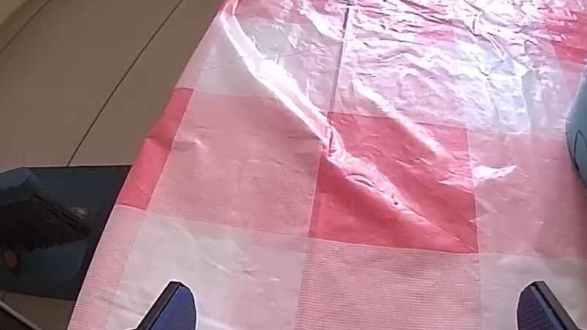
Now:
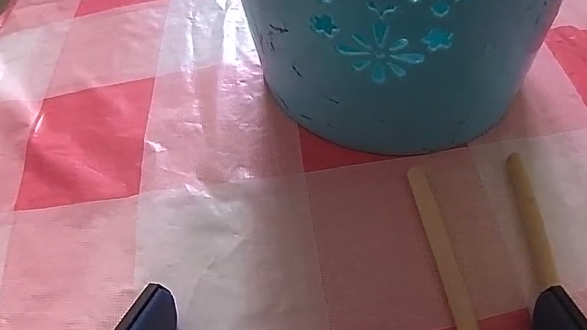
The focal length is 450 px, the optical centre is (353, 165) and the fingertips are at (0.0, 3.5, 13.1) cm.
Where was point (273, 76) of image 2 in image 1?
out of view
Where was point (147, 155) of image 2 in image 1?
[480, 214]
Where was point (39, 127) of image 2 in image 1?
[335, 145]
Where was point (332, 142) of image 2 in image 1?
out of view
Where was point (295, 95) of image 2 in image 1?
out of view
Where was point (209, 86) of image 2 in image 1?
[525, 155]
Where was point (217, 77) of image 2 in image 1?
[531, 148]
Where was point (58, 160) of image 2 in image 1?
[367, 191]
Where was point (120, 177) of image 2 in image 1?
[449, 229]
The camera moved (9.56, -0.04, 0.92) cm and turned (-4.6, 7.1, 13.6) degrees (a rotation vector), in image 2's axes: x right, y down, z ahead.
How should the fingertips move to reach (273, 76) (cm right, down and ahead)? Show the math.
Same point in image 1: out of view, so can't triangulate
Depth: about 14.3 cm
Right of the camera = (x - centre x) * depth / focal length = (273 - 353) * 14.3 / 450 = -2.5 cm
Down from the camera = (y - centre y) * depth / focal length = (76 - 165) * 14.3 / 450 = -2.8 cm
From the fingertips = (right, down, depth) - fingertips = (-2.5, -2.8, 14.3) - (0.0, 3.5, 13.1) = (-2.5, -6.3, 1.2) cm
Between the fingers? no
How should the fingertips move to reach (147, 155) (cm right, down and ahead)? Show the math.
Same point in image 1: (480, 214)
Lens distortion: too large to triangulate
Depth: about 14.3 cm
Right of the camera: about -7.1 cm
Down from the camera: about -0.3 cm
From the fingertips = (right, down, depth) - fingertips = (-7.1, -0.3, 14.3) - (0.0, 3.5, 13.1) = (-7.1, -3.8, 1.2) cm
Between the fingers? no
